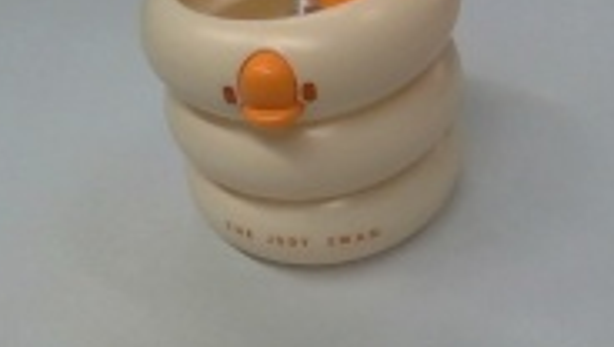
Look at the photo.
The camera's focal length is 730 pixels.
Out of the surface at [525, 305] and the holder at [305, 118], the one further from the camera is the surface at [525, 305].
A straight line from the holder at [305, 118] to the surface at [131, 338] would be 4.1 inches long.
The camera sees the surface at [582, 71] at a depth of 12.7 inches.
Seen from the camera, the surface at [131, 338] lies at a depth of 9.8 inches.
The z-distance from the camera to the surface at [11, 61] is 15.7 inches.
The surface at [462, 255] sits 10.2 inches from the camera.
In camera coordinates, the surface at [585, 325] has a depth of 9.2 inches.
